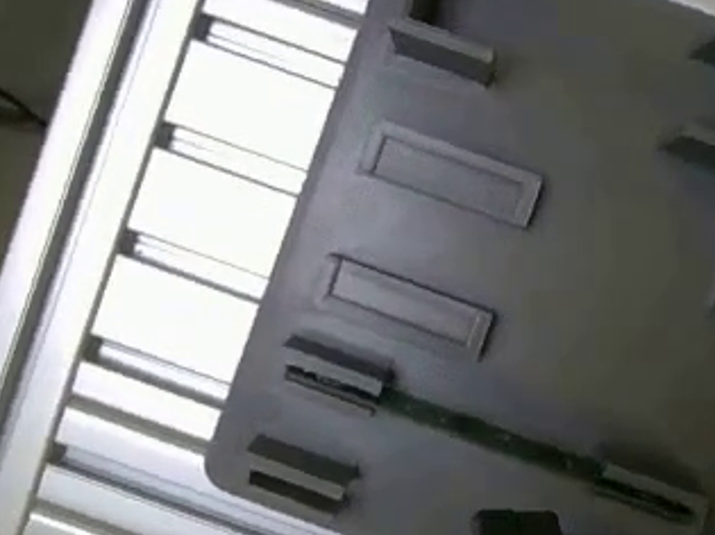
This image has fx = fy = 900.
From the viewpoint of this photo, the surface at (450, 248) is 299mm away.
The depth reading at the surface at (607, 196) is 292mm.
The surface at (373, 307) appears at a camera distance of 295mm.
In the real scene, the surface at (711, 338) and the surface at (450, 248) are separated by 93mm, point to point.
